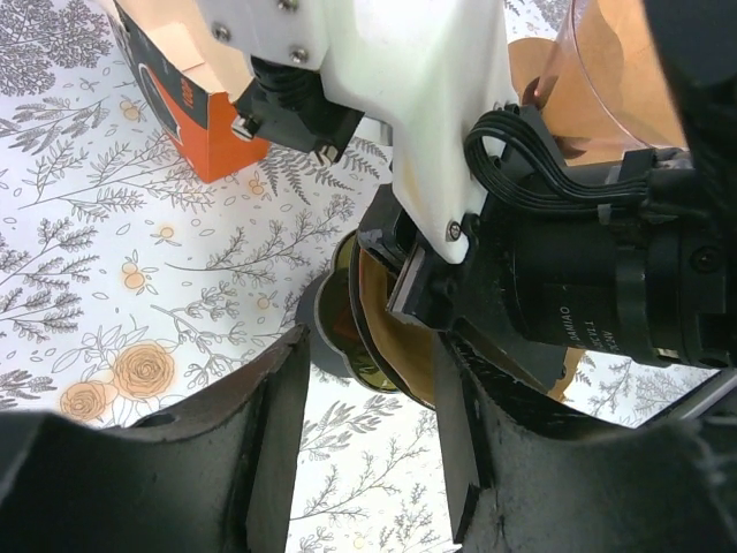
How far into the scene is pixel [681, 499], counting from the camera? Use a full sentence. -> Along the camera's viewing axis, pixel [681, 499] is 33 mm out.
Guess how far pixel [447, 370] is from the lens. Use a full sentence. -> The estimated depth of pixel [447, 370] from the camera is 113 mm.
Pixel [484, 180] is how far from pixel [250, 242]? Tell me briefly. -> Straight-line distance, pixel [250, 242] to pixel [484, 180]: 274 mm.
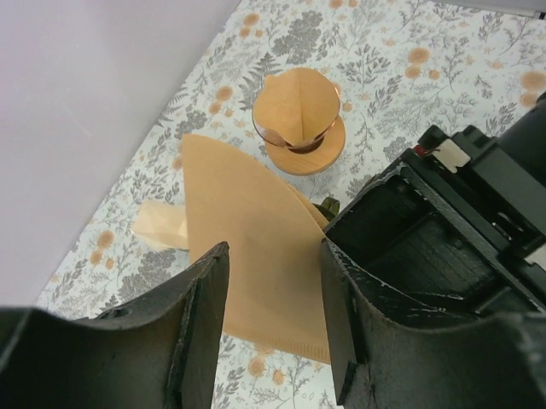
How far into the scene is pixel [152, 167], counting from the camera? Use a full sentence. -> Along the camera's viewing axis, pixel [152, 167] is 731 mm out.
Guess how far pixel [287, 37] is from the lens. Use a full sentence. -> The estimated depth of pixel [287, 37] from the camera is 757 mm.
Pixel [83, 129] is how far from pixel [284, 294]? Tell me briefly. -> Straight-line distance, pixel [284, 294] to pixel [83, 129]: 632 mm.
